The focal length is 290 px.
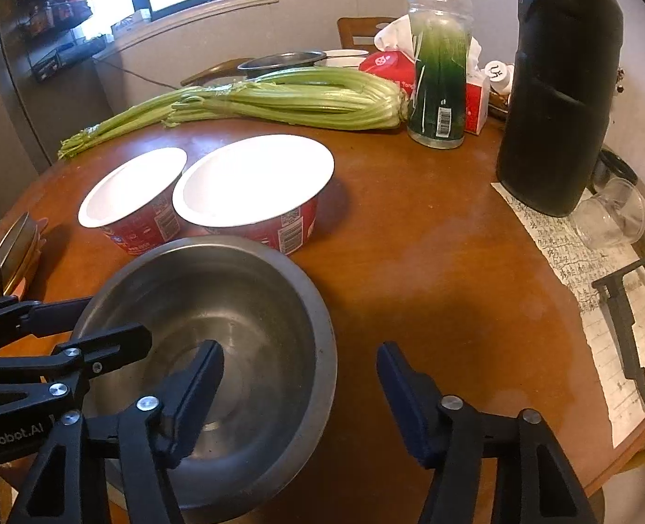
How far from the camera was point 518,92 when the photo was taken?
179mm

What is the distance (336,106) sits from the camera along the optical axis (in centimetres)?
30.0

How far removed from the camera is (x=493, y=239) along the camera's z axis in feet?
0.650

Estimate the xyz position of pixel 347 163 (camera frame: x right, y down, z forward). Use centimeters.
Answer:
(2.6, -9.8, 27.6)

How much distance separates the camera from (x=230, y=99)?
35.7cm

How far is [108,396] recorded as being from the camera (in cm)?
11.6

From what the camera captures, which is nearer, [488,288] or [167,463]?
[167,463]

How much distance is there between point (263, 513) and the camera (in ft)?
0.314

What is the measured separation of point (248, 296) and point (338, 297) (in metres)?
0.055

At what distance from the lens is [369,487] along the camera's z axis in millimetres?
104

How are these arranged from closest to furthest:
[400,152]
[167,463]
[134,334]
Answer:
1. [167,463]
2. [134,334]
3. [400,152]

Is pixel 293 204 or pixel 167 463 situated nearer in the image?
pixel 167 463

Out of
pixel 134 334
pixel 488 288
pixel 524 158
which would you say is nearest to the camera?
pixel 134 334

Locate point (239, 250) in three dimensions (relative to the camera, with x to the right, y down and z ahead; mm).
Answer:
(-43, -6, 146)

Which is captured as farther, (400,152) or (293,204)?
(400,152)

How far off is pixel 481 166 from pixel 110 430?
0.350 meters

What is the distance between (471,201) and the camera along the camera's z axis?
0.749 feet

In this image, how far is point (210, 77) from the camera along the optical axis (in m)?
1.064

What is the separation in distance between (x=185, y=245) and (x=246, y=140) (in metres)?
0.111

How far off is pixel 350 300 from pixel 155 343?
0.410ft

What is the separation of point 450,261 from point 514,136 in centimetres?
15.1

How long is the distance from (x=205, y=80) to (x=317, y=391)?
1441 millimetres

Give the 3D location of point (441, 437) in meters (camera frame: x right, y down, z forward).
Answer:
(0.033, 0.047, 0.063)
